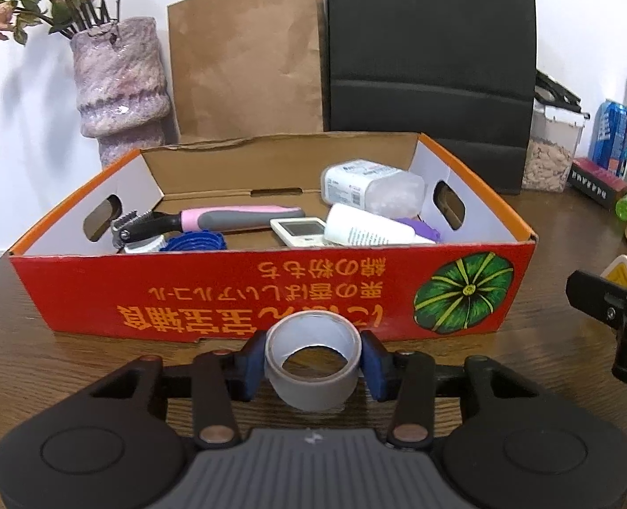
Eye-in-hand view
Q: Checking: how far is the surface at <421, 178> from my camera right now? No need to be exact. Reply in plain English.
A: Somewhere near 29 cm.
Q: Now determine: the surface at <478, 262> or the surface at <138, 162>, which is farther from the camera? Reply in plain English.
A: It's the surface at <138, 162>.
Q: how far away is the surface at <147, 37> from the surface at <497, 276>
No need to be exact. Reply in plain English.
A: Approximately 45 cm.
